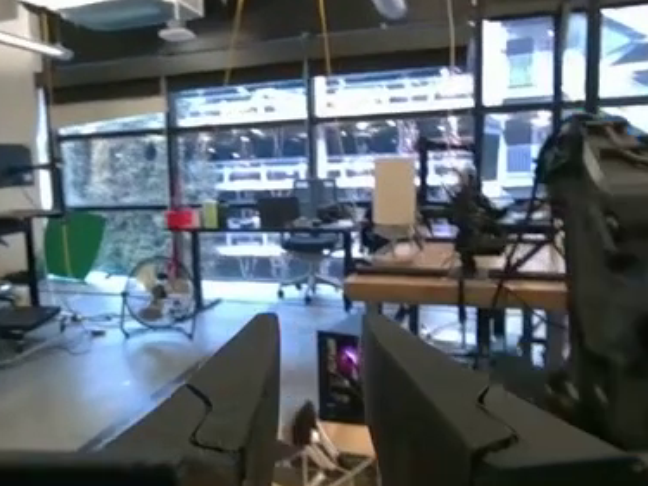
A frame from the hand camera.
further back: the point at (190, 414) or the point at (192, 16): The point at (192, 16)
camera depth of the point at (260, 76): 4.60 m
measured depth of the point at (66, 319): 4.16 m
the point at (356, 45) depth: 4.39 m
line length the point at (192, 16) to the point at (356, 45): 1.38 m
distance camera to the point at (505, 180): 4.25 m
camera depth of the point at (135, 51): 4.82 m
